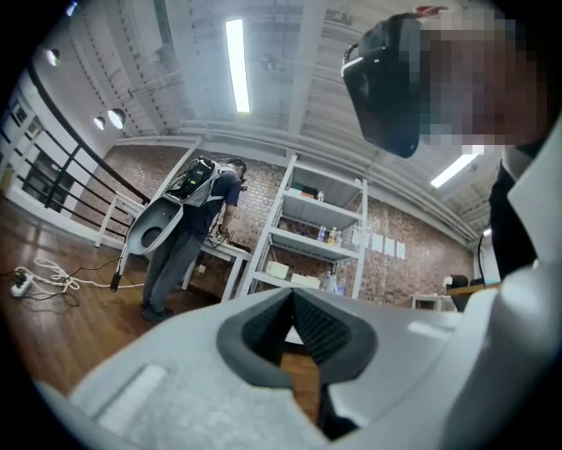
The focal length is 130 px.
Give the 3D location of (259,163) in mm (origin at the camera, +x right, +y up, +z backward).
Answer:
(-441, 1063, -2213)

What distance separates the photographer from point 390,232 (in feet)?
6.333

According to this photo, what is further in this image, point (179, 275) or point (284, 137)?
point (284, 137)

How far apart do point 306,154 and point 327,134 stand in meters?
0.554

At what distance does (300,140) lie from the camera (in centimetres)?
196.8

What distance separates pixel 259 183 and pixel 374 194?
2.107m

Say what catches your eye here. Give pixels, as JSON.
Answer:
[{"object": "white shelf rack", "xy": [315, 236]}]

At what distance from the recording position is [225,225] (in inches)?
42.46

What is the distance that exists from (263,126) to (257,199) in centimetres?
150.2

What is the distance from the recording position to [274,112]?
6.185 feet

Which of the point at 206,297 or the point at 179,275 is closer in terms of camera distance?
the point at 179,275

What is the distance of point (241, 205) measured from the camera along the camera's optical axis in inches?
74.18

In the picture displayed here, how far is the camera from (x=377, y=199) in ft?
7.080

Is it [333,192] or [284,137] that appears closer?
[333,192]

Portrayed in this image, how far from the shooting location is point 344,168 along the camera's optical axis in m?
2.274

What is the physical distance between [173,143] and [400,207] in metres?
5.214

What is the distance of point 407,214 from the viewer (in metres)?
2.126

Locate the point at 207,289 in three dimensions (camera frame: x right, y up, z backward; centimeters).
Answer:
(-95.3, -82.3, -141.3)
